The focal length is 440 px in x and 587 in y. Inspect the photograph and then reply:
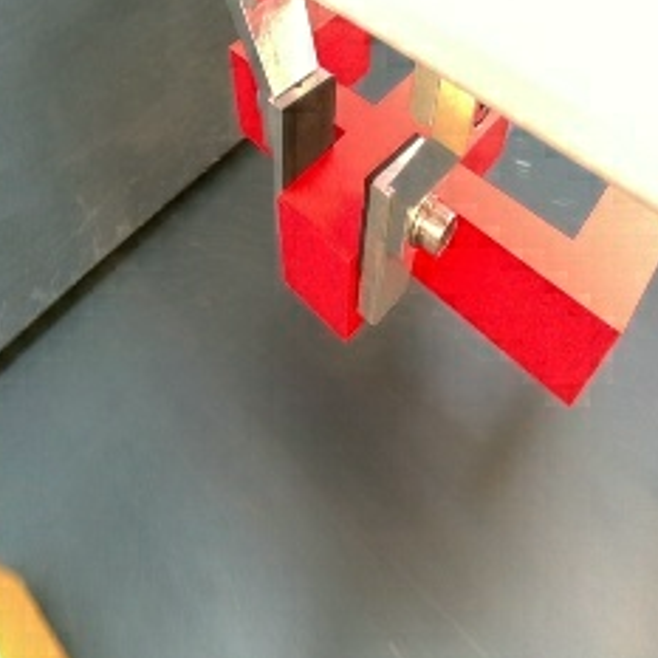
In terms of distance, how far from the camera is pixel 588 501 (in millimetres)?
181

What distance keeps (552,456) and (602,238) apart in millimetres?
79

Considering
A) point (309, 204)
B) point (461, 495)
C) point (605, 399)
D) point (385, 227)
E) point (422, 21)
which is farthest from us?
point (605, 399)

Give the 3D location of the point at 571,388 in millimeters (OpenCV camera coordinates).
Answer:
(78, 14, 145)

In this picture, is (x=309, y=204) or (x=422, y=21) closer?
(x=422, y=21)

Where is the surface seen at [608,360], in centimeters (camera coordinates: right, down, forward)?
(13.2, 1.1, 21.2)

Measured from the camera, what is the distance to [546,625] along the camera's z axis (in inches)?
6.28

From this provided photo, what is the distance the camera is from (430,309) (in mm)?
224

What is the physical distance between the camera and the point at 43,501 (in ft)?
0.57

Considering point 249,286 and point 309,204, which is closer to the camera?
point 309,204

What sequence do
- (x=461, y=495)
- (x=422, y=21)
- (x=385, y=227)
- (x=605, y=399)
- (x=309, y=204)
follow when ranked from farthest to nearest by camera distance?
(x=605, y=399) → (x=461, y=495) → (x=309, y=204) → (x=385, y=227) → (x=422, y=21)

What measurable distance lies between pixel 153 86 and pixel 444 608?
0.24 meters

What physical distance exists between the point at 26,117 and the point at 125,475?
13.7 centimetres

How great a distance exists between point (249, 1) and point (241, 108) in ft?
0.26

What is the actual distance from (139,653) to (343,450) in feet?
0.31

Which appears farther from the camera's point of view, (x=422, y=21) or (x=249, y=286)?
(x=249, y=286)

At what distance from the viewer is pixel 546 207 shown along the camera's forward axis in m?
0.26

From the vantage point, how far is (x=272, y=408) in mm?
197

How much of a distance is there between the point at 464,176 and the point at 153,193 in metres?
0.17

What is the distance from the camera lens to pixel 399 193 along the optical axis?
0.394ft

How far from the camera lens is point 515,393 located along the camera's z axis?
0.666 feet

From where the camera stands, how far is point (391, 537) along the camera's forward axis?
17.2 cm

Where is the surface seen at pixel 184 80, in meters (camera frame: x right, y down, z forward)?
(-0.082, -0.106, 0.248)
